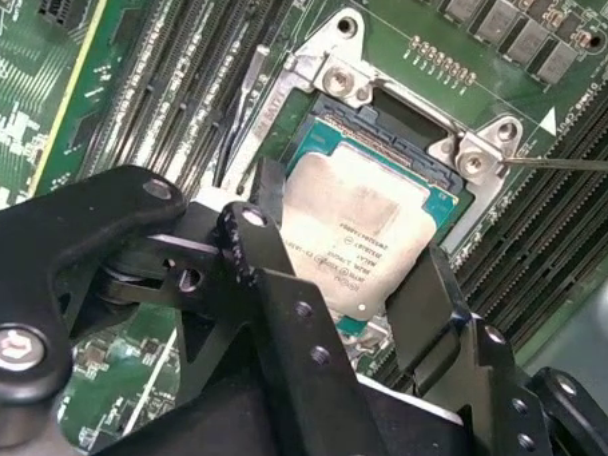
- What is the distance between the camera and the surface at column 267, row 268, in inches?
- about 3.8in
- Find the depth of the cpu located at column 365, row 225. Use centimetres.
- about 14.4cm
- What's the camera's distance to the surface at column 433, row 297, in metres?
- about 0.134m
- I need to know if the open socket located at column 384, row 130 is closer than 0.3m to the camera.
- yes
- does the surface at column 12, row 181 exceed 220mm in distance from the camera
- no
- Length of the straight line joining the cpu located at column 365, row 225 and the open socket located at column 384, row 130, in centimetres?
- about 3.1cm
